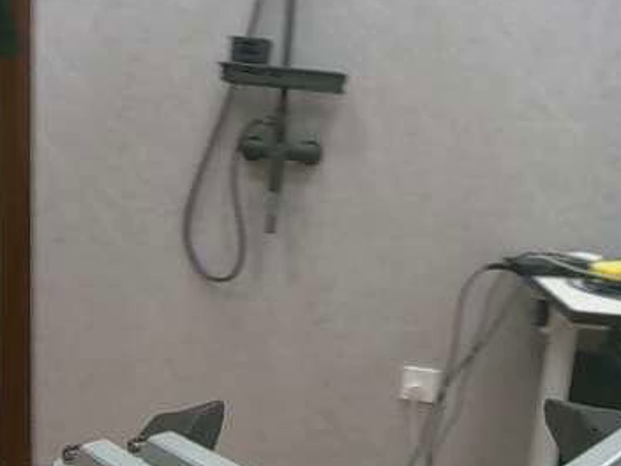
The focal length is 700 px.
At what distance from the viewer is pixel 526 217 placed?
5.457 feet

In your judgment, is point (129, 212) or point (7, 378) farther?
point (129, 212)

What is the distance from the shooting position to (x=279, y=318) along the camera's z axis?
1728 millimetres

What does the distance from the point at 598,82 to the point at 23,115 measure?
50.40 inches

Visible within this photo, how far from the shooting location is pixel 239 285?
1.721 meters

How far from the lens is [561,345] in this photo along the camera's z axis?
1.445m

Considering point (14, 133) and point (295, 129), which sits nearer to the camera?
point (14, 133)

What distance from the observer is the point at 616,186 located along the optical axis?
5.386ft

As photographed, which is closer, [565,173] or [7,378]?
[7,378]

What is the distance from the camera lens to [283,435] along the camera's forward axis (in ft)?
5.813

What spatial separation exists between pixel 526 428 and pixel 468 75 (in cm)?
89.0

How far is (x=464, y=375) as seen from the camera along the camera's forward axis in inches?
67.79

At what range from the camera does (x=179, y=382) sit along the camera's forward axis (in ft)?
5.789

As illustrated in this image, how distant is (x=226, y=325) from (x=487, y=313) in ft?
2.121

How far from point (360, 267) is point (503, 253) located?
1.149 ft

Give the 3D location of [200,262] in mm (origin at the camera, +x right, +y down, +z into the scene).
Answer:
(-266, 72, 1715)

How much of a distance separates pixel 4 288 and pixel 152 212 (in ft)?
2.615

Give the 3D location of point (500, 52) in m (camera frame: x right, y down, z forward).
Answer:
(0.443, -0.421, 1.611)

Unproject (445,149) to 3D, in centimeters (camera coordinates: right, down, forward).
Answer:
(32.3, -19.9, 165.0)

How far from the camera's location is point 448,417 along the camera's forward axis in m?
1.739

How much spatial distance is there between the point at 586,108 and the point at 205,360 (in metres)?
1.110
